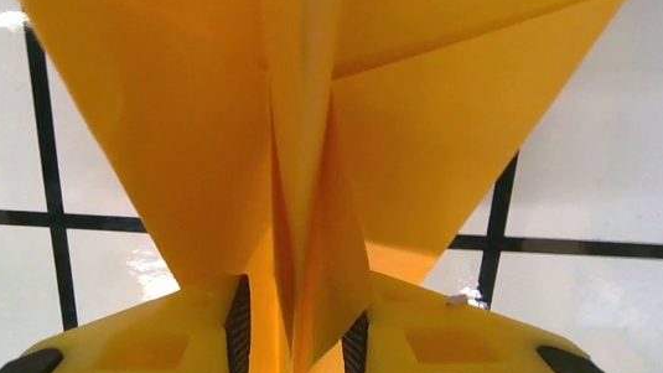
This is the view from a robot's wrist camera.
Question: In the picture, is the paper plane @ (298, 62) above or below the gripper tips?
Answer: above

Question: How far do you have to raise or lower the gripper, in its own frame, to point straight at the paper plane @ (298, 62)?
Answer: 4.4 cm up

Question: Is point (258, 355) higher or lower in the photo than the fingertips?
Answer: lower

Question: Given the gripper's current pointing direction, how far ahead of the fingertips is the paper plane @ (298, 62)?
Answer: 0.8 cm

